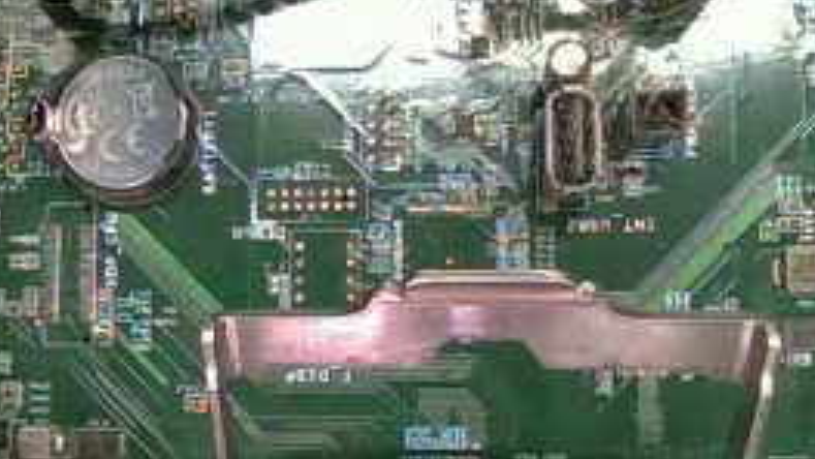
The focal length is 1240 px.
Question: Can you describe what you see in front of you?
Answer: I see a close-up of a green circuit board with a round coin battery at the upper left, a USB-style connector at the upper right, and a wide, shiny metal bracket-like piece across the lower part.

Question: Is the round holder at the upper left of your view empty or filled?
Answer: It is filled.

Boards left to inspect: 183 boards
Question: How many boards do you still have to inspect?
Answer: 183 boards

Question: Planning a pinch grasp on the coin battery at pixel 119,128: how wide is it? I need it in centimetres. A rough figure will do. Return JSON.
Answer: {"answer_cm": 2}

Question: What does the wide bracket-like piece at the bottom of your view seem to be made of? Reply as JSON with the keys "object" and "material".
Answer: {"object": "bracket-like piece", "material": "metal"}

